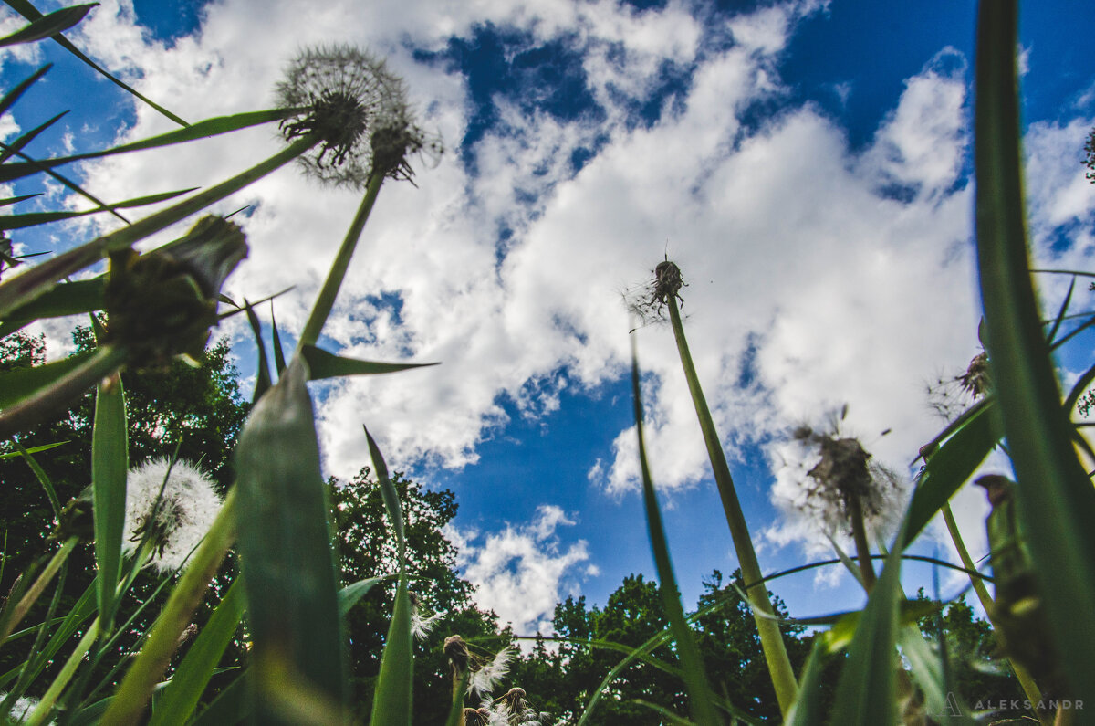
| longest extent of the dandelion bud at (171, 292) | 3.0 cm. |
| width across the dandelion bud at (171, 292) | 2.1 cm. |
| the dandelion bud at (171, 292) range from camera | 10.0 cm. |
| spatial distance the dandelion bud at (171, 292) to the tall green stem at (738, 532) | 19.0 cm. |
